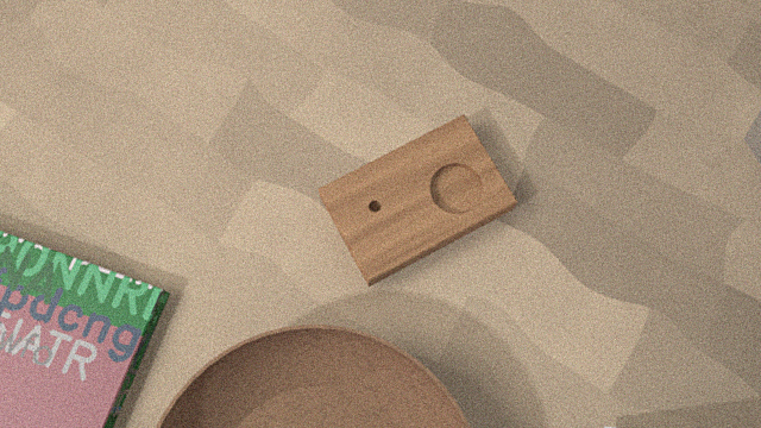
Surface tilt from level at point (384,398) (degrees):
36°
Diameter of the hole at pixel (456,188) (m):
0.02 metres
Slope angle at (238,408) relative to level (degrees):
37°
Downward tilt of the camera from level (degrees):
75°
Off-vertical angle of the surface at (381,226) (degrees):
90°
